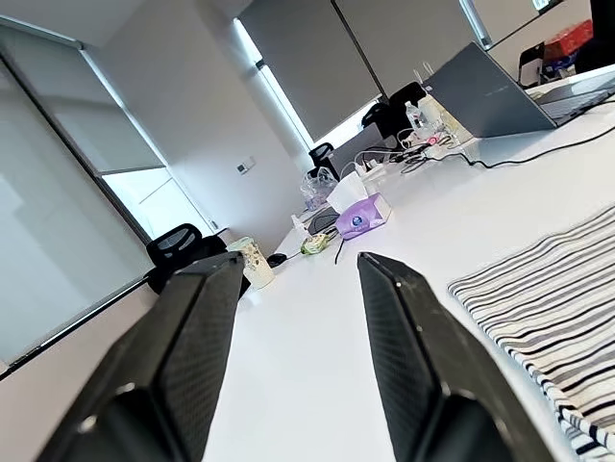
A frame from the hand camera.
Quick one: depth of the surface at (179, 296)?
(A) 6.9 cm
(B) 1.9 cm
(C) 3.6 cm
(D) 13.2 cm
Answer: (A) 6.9 cm
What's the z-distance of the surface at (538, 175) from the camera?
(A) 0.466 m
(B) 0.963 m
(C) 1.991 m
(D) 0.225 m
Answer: (A) 0.466 m
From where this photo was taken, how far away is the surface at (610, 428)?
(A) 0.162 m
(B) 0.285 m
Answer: (A) 0.162 m
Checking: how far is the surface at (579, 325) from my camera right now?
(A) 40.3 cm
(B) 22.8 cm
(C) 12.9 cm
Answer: (B) 22.8 cm
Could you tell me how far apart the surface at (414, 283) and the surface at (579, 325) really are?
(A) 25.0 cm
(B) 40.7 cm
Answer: (A) 25.0 cm
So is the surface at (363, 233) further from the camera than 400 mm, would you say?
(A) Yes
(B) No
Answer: (A) Yes
